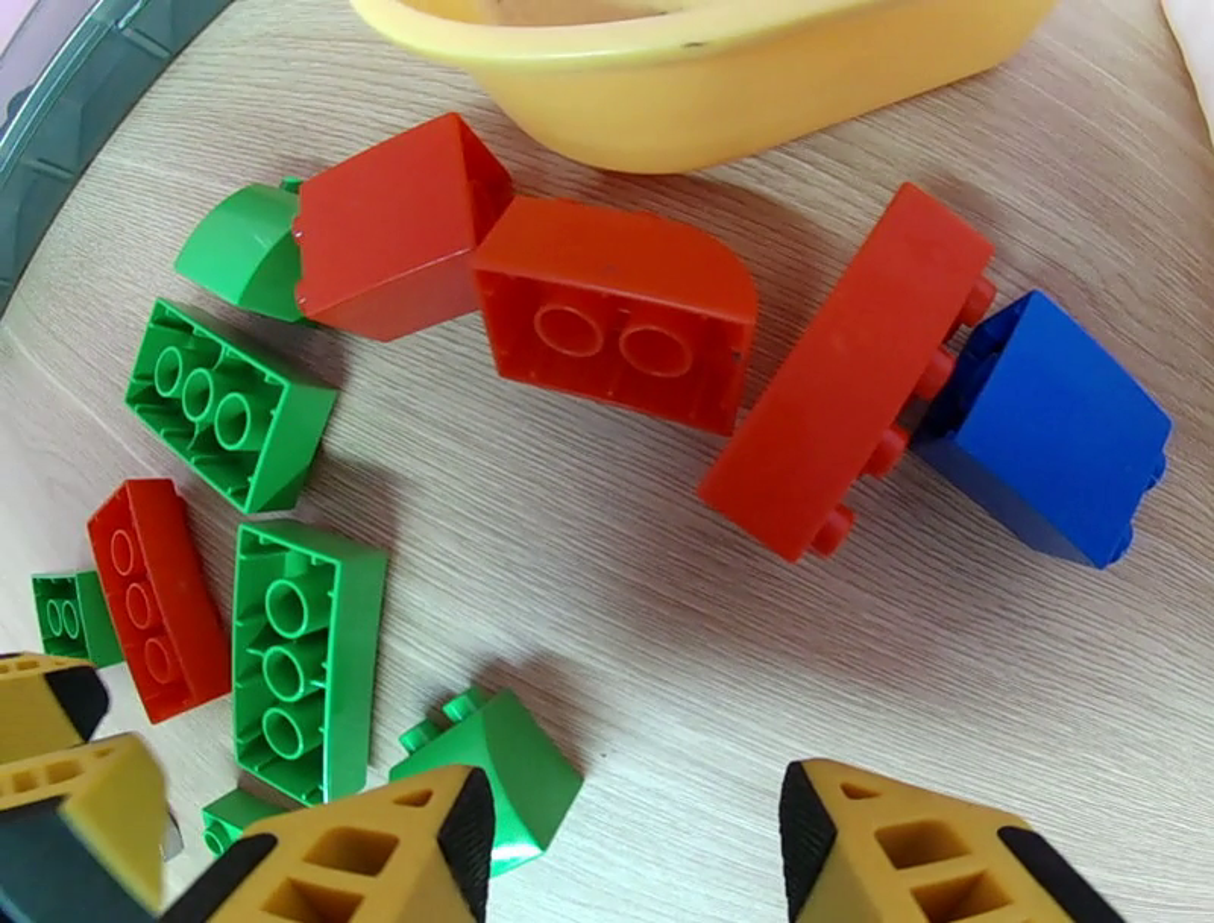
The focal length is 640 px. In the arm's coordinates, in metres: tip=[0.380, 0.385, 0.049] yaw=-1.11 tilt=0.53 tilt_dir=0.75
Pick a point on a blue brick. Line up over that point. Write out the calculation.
Blue brick: pixel (1046, 424)
Spot straight below the gripper: (669, 715)
Gap right in the image ≈ 0.066 m
Gap up in the image ≈ 0.057 m
Image right, in the arm's axes = (cos(yaw), sin(yaw)) = (cos(-1.11), sin(-1.11)) = (0.445, -0.896)
Image up, in the arm's axes = (-sin(yaw), cos(yaw)) = (0.896, 0.445)
Move = gap right × image right + gap up × image up = 0.066 × (0.445, -0.896) + 0.057 × (0.896, 0.445) = (0.080, -0.034) m
Target = tip + move = (0.380, 0.385) + (0.080, -0.034) = (0.460, 0.351) m
Distance to move = √(0.080² + (-0.034)²) = 0.087 m
Lined up to begin with (within 0.02 m)? 0.087 ≥ 0.02, so no
